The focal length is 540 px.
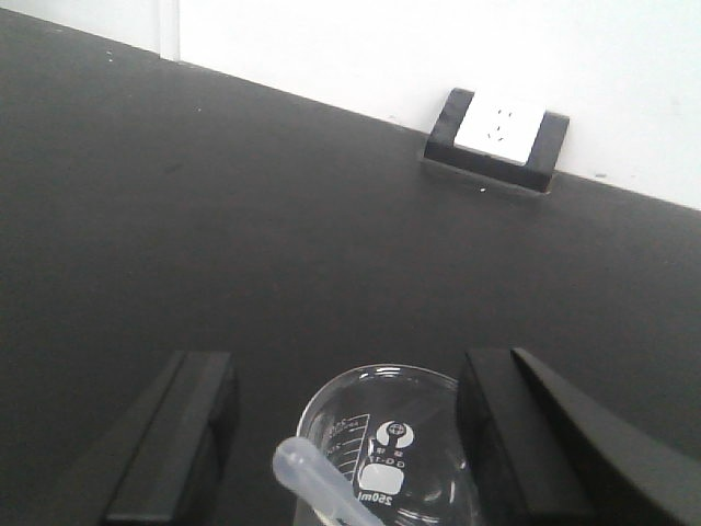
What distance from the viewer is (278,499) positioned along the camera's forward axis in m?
0.250

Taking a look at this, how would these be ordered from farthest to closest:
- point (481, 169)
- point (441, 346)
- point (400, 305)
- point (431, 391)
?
point (481, 169) → point (400, 305) → point (441, 346) → point (431, 391)

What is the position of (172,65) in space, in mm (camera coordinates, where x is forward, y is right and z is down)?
(793, -260, -266)

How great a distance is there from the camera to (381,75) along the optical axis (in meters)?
0.712

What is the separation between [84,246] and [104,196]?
3.04 inches

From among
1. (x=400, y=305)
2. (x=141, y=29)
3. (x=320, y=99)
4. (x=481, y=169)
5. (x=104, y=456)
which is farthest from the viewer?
(x=141, y=29)

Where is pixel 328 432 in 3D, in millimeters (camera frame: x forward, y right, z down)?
(191, -8, 66)

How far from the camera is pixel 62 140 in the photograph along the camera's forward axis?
53.3 cm

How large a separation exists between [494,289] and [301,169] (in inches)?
9.58

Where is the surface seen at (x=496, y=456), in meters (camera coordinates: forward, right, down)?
(0.087, 0.023, 0.034)

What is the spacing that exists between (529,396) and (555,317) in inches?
13.50

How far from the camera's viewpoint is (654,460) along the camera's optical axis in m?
0.072

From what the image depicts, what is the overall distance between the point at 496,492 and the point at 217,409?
49mm

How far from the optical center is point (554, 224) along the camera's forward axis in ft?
1.817

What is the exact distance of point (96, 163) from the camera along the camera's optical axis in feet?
1.652

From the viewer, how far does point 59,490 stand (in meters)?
0.073

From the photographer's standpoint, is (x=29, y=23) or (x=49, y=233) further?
(x=29, y=23)

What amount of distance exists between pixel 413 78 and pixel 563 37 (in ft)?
0.594

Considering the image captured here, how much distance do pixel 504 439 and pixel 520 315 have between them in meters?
0.343

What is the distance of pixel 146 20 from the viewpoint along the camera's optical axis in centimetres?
81.1

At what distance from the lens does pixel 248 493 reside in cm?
25.1

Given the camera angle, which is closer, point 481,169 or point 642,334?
point 642,334

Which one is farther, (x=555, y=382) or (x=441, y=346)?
(x=441, y=346)
